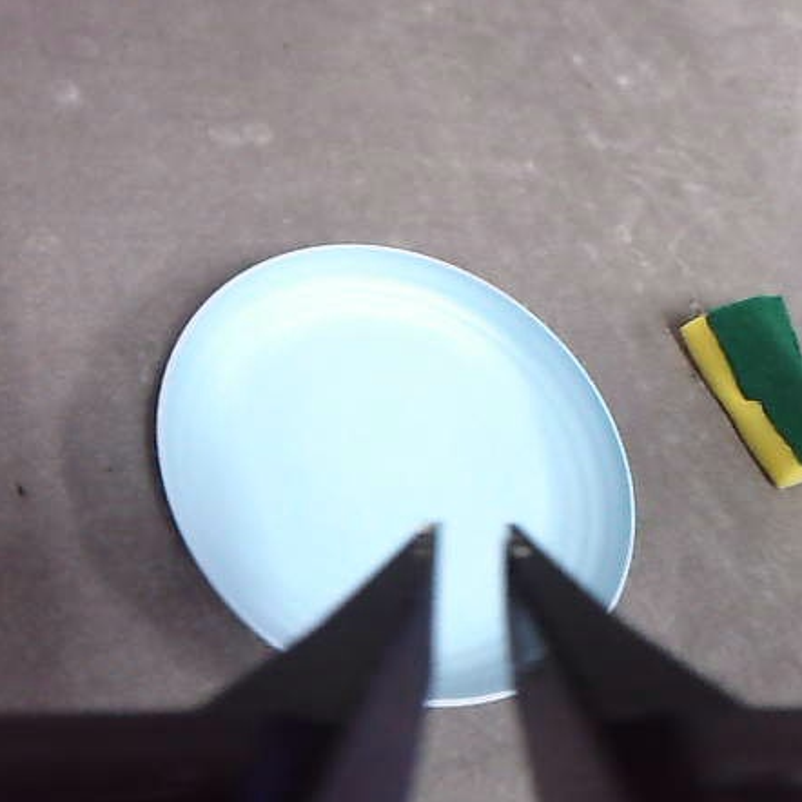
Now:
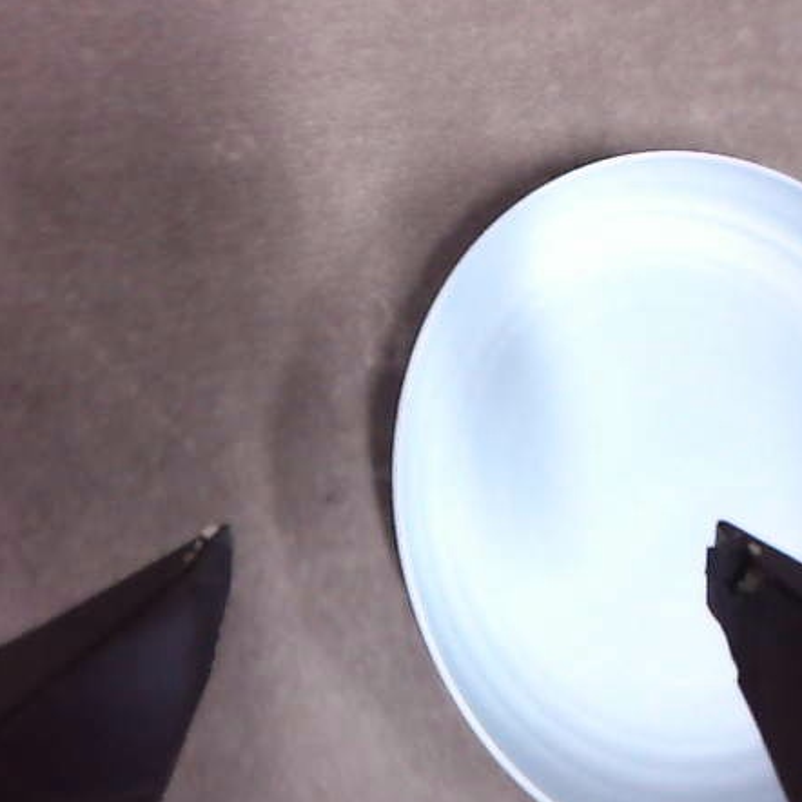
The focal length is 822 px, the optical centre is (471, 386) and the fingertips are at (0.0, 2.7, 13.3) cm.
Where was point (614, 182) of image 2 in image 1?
[327, 263]
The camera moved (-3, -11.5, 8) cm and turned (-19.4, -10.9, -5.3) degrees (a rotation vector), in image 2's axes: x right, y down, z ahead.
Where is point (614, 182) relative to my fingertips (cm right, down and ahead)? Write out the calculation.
In image 1: (327, 263)
Lens distortion: small
Corrected for the turn = (327, 263) rotated by (19.4, 10.9, 5.3) degrees = (506, -53)
Disparity in y = -53 - 182 = -235 px
Pixels from centre = -53 - 386 = -439 px
Depth = (focal length × move down - pixels from centre × move ahead) / disparity = (822 × (-11.5) - (-439) × 8) / (-235) = (-9453 - (-3512)) / (-235) = -5941 / (-235) = 25.3 cm
Right of the camera = (x - centre x) × depth / focal length = (614 - 471) × 25.3 / 822 = 4.4 cm
Down from the camera = (y - centre y) × depth / focal length = (182 - 386) × 25.3 / 822 = -6.3 cm
From the fingertips = (right, down, depth) - fingertips = (4.4, -6.3, 25.3) - (0.0, 2.7, 13.3) = (4.4, -9.0, 12.0) cm
Is that point where the fingertips would close? no
